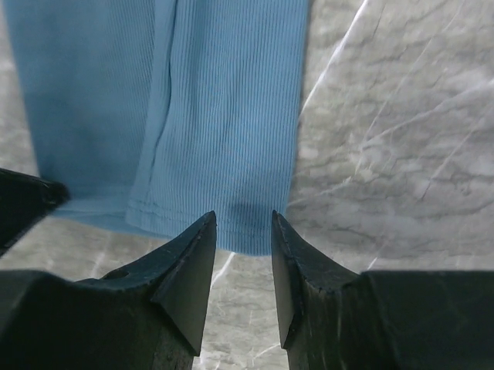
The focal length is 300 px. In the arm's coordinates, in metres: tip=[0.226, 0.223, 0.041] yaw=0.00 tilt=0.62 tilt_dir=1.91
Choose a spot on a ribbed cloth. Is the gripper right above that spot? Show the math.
Ribbed cloth: at (162, 103)
Where the gripper would land: (254, 203)
Gap right in the picture ≈ -0.054 m
Gap up in the picture ≈ 0.054 m
Picture right, in the arm's axes = (cos(yaw), sin(yaw)) = (cos(0.00), sin(0.00)) = (1.000, 0.000)
Picture up, in the arm's axes = (-sin(yaw), cos(yaw)) = (0.000, 1.000)
Move = gap right · picture right + gap up · picture up = -0.054 · (1.000, 0.000) + 0.054 · (0.000, 1.000) = (-0.054, 0.054) m
Goal = tip + move = (0.226, 0.223) + (-0.054, 0.054) = (0.172, 0.277) m
Length of the move = √((-0.054)² + 0.054²) = 0.076 m
Lined up (within 0.02 m)? 0.076 ≥ 0.02, so no
